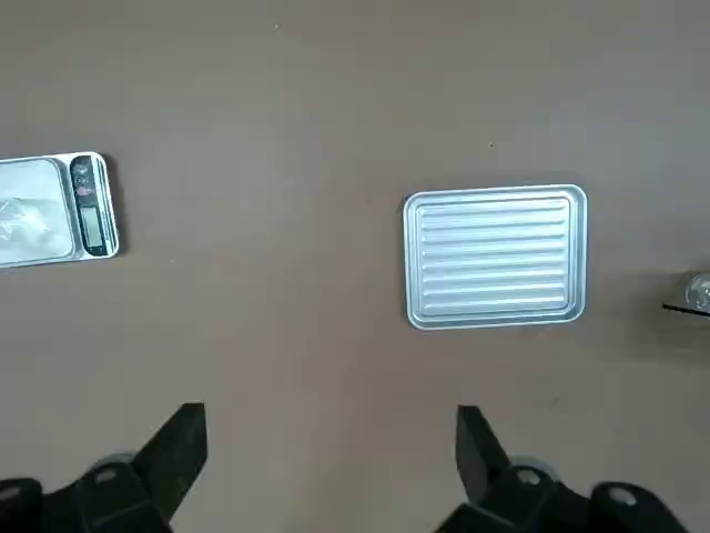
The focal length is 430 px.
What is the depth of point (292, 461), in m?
0.674
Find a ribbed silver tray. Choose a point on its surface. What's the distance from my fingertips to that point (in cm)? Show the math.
Where the fingertips would meet: at (334, 412), depth ≈ 15.6 cm
Ribbed silver tray: at (496, 255), depth ≈ 62.0 cm
Ahead = object depth − fingertip depth = 62.0 − 15.6 = 46.4 cm
Right of the fingertips ≈ 20.9 cm
Down from the fingertips ≈ -7.5 cm
Distance = √(ahead² + right² + down²) = √(46.4² + 20.9² + (-7.5)²) = 51.4 cm
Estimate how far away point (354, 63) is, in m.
0.585
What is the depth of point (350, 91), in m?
0.590
